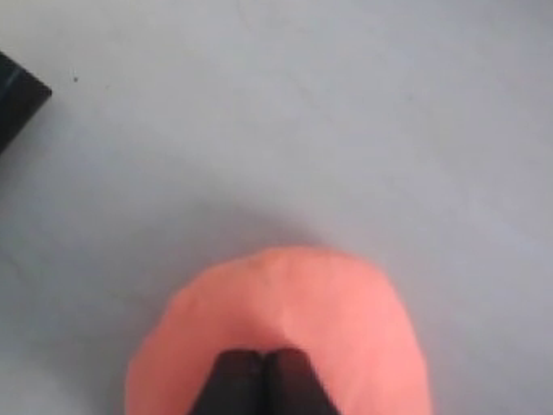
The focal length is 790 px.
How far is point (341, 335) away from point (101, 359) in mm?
46

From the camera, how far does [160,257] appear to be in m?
0.14

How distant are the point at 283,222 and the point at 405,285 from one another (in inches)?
0.94

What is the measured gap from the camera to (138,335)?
14.2cm

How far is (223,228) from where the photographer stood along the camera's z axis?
14.3 cm

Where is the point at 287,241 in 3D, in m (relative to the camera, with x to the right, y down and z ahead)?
(0.002, 0.006, 0.142)

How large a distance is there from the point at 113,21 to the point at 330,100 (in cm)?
4.4

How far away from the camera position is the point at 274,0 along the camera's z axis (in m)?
0.15

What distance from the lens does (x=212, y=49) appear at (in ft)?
0.49

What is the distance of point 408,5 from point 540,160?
3.7 cm

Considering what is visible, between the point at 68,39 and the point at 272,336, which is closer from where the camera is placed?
the point at 272,336

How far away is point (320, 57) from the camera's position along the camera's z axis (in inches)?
5.75

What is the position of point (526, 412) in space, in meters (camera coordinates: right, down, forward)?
(0.041, 0.034, 0.134)

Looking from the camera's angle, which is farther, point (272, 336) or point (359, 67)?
point (359, 67)

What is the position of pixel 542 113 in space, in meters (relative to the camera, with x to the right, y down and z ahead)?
(0.046, -0.016, 0.141)

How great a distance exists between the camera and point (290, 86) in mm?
146

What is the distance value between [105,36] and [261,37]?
3.0 centimetres

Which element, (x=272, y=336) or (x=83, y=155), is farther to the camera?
(x=83, y=155)

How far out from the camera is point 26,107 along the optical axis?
0.14 metres

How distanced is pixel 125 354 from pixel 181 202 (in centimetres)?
2.9

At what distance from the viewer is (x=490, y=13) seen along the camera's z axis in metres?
0.14
